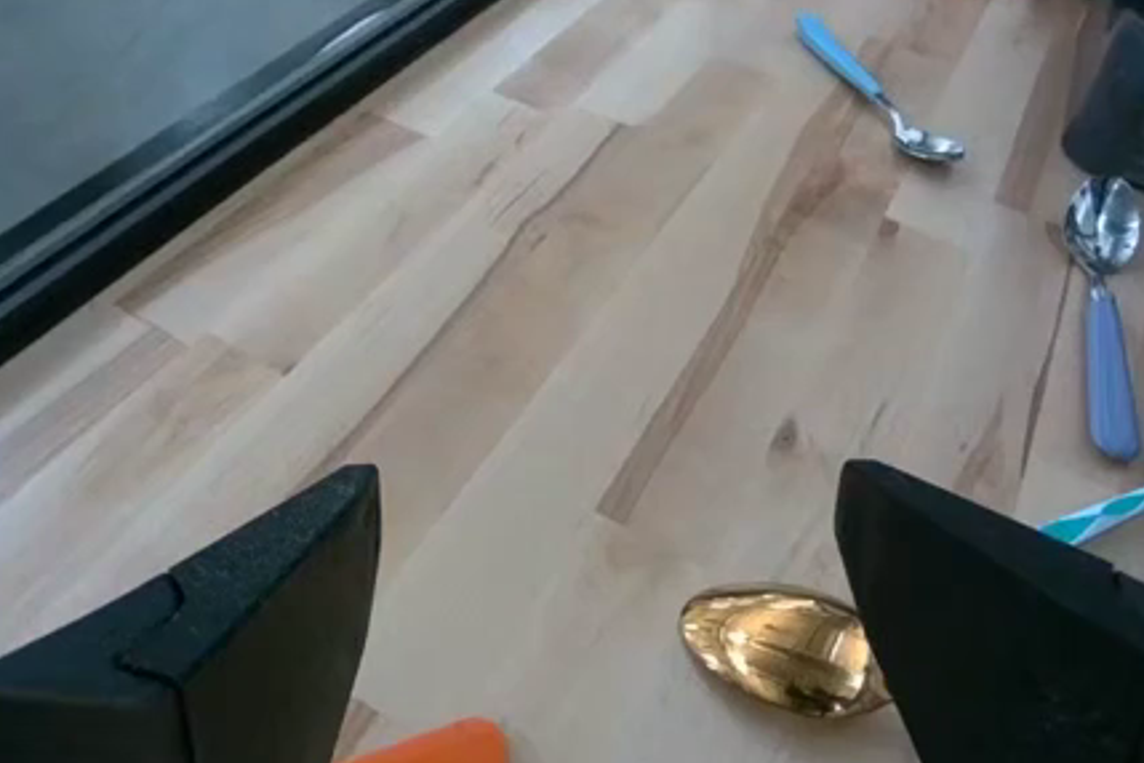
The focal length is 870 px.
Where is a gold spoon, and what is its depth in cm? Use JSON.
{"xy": [772, 633], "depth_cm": 27.3}
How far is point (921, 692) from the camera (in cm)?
8.8
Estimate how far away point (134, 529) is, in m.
0.298
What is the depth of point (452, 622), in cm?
28.0
